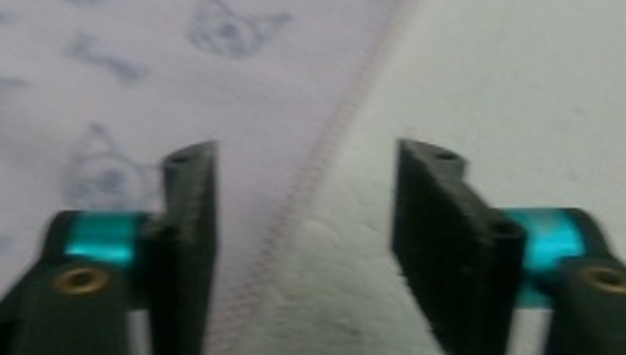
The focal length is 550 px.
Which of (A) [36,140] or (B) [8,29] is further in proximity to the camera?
(B) [8,29]

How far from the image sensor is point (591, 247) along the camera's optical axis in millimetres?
80

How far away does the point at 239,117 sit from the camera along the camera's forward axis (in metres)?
0.146

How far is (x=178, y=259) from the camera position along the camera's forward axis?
0.071m

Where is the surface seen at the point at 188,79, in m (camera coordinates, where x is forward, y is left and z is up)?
(0.152, 0.035, 0.027)

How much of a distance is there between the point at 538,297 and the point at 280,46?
0.347 ft

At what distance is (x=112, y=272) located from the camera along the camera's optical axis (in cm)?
6.6

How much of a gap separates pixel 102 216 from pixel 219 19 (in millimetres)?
102

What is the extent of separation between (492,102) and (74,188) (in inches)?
4.38

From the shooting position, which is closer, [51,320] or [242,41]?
[51,320]

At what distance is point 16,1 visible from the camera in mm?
166

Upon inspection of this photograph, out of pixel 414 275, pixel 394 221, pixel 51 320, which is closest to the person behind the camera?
pixel 51 320

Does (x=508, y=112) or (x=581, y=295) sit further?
(x=508, y=112)

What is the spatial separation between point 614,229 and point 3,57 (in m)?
0.168

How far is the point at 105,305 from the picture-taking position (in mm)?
61

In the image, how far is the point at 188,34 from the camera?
0.528 feet

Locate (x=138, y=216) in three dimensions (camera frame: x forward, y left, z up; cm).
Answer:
(7.9, 2.6, -0.6)

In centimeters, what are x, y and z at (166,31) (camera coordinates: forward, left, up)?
(16.1, 4.4, 4.4)

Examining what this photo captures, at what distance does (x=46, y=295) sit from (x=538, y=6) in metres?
0.162

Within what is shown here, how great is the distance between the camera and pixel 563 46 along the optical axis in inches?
6.47

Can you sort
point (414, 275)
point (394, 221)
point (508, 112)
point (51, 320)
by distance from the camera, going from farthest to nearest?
point (508, 112)
point (394, 221)
point (414, 275)
point (51, 320)

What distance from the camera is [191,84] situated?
15.1cm

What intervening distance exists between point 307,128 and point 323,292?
4.5 centimetres
